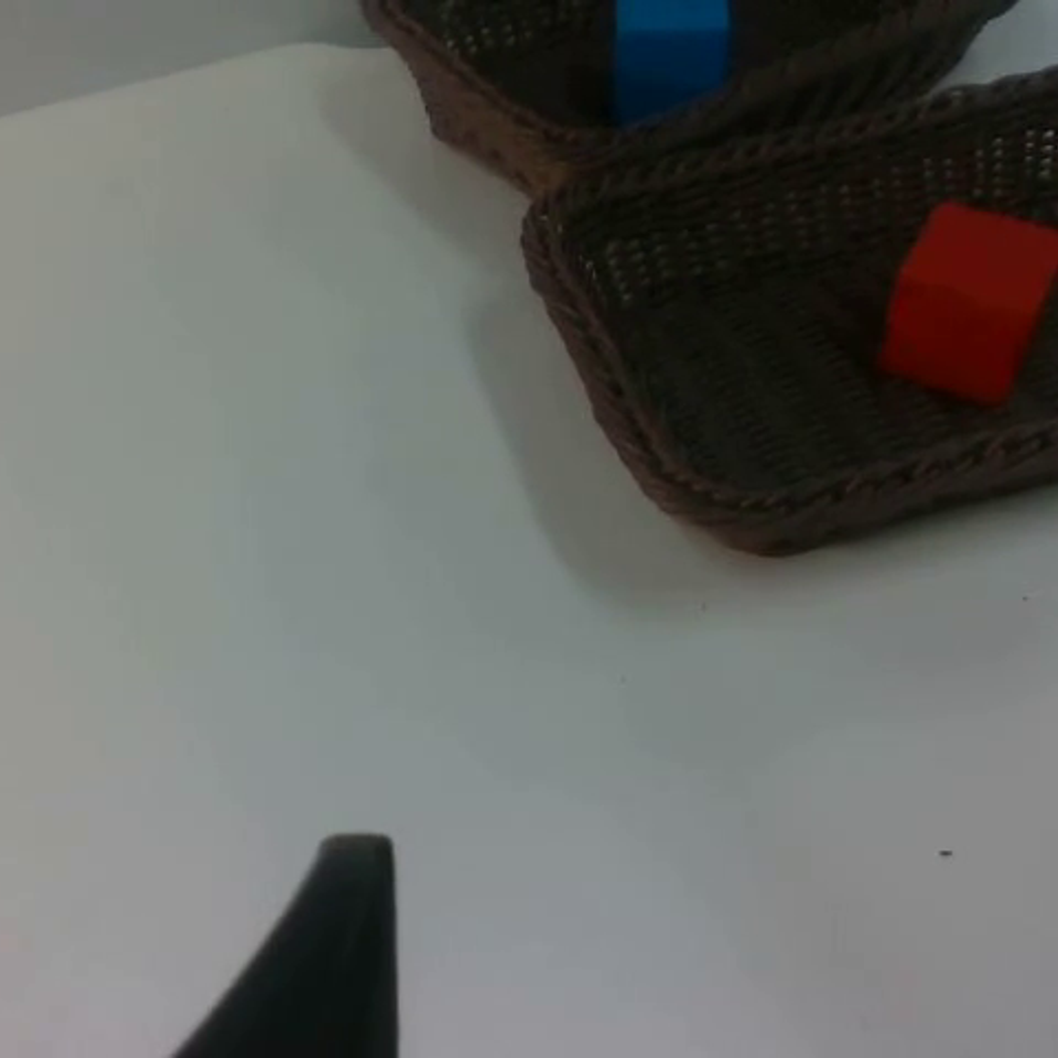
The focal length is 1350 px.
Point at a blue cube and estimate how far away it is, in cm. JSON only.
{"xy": [671, 42], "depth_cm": 60.4}
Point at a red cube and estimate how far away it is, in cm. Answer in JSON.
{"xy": [979, 270], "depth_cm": 49.7}
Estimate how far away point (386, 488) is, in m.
0.536
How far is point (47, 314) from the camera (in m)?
0.617
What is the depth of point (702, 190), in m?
0.553
